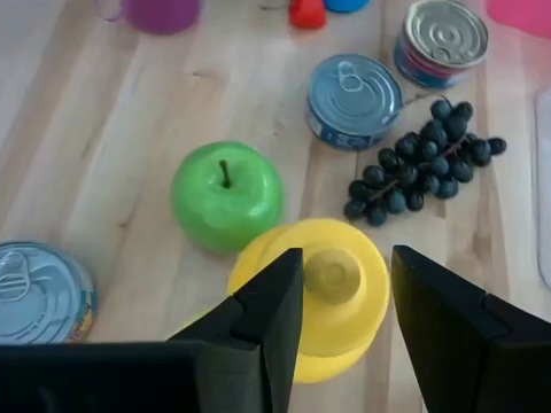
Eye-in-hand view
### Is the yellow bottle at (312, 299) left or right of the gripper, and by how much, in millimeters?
12 millimeters to the left

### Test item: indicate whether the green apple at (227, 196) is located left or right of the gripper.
left

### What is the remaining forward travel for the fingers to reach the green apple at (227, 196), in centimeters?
13.8 centimeters

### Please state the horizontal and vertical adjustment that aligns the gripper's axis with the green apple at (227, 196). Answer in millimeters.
71 millimeters to the left and 27 millimeters down

